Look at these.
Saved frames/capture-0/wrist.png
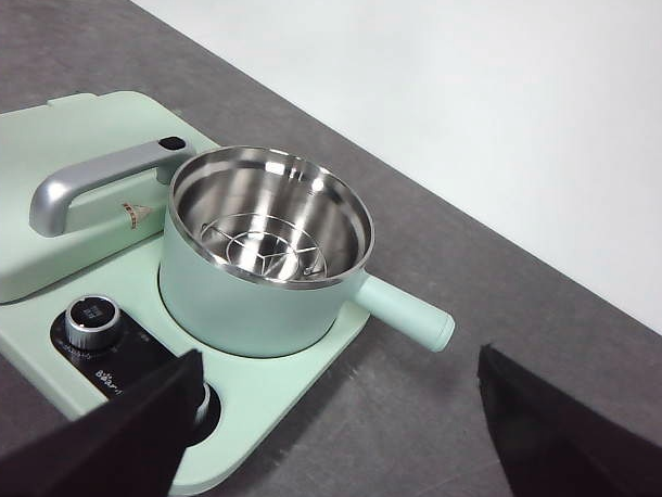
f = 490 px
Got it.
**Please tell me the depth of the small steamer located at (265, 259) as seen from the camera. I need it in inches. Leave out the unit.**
15.7

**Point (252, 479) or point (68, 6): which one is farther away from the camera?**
point (68, 6)

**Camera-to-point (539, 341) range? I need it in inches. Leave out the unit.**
22.6

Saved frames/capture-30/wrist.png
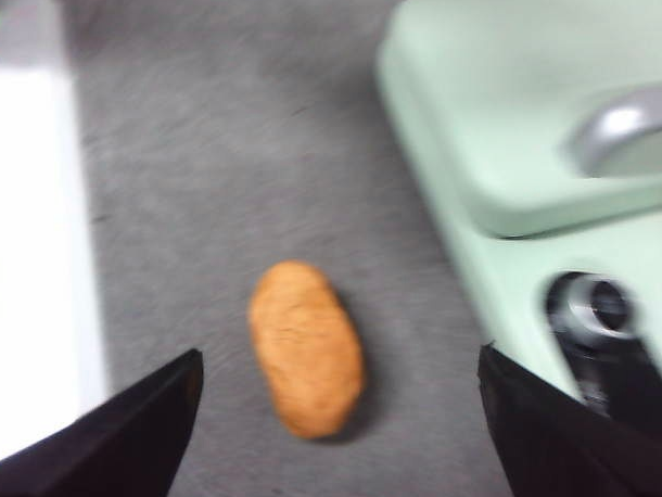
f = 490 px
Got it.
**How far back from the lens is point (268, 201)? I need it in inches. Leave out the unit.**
13.0

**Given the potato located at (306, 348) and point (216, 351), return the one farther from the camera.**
point (216, 351)

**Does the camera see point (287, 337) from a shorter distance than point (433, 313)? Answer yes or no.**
Yes

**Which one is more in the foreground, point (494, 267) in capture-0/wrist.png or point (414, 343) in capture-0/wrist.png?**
point (414, 343) in capture-0/wrist.png

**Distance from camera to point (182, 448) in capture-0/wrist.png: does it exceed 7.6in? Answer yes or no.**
No

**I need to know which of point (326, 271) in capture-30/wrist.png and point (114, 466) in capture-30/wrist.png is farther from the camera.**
point (326, 271) in capture-30/wrist.png

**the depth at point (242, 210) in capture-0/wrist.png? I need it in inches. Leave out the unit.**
16.3

